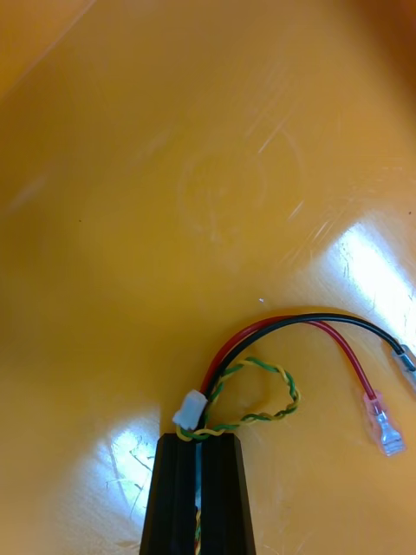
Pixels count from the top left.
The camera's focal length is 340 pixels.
- At what distance from the camera does the spot at pixel column 295, row 492 appear, in cm? No need to be exact.
- 12 cm
- What is the distance between the camera and the spot at pixel column 204, row 114, in cm? No need to be exact.
- 9 cm
- Estimate depth: the spot at pixel column 336, row 224. (Unit: cm) No need to be exact.
- 10 cm
- Which of these is closer to the viewer: the spot at pixel column 386, row 532 or the spot at pixel column 105, row 207?
- The spot at pixel column 105, row 207
- Camera-to-spot at pixel column 51, row 489 range, in cm? No need to be exact.
- 11 cm
- Measure the spot at pixel column 204, row 114 to the spot at pixel column 295, row 492, straight line. (Unit: cm) No need to be exact.
- 12 cm
